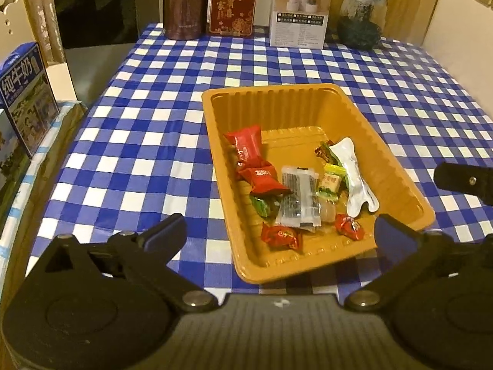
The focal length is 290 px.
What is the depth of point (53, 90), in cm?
85.9
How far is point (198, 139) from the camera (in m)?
0.40
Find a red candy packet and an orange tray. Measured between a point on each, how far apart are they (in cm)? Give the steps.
Red candy packet: pixel (276, 237), depth ≈ 28.8 cm
Orange tray: pixel (296, 117), depth ≈ 44.5 cm
Offset in the image plane ≈ 14.2 cm
Depth offset = 44.5 − 28.8 = 15.7 cm
Straight-line distance = √(offset in the image plane² + depth offset²) = √(14.2² + 15.7²) = 21.2 cm
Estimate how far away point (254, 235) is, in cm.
30.6
